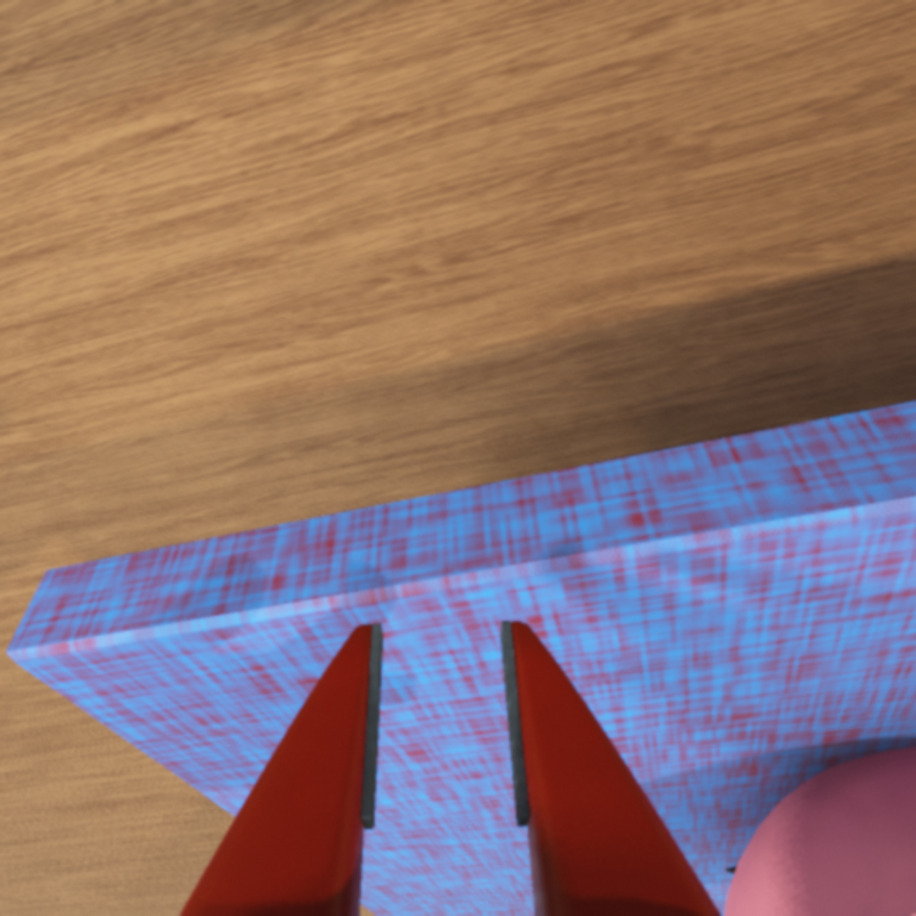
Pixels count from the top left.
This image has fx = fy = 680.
**Estimate how far the bowl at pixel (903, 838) sits to the left or right of the gripper tips. Tell me briefly.**
It's 12.2 cm to the right.

**Pick whichever of the spot at pixel (723, 533) and the spot at pixel (871, 557) is closer to the fingertips. Tell me briefly.**
The spot at pixel (723, 533) is nearest.

**Find the distance between the bowl and the camera. Tell me briefly.**
17.7 cm from the camera.

